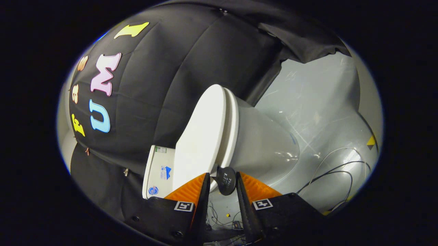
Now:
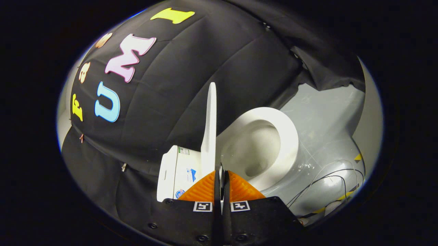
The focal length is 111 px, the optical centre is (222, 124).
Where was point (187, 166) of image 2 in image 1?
[162, 164]
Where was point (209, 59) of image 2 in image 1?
[170, 57]
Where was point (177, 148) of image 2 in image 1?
[154, 148]
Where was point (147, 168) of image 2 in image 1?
hidden
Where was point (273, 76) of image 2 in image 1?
[245, 57]
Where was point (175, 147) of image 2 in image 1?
[153, 146]
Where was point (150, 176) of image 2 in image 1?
hidden
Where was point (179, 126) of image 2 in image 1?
[160, 127]
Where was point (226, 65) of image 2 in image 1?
[187, 59]
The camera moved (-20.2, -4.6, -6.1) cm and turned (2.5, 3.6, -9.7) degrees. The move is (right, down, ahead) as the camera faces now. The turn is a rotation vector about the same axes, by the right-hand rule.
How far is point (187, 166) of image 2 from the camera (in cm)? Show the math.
In image 1: (162, 164)
Lens distortion: too large to triangulate
Estimated depth: about 51.3 cm
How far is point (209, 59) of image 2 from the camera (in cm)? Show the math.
In image 1: (170, 57)
Lens distortion: too large to triangulate
Estimated depth: about 58.8 cm
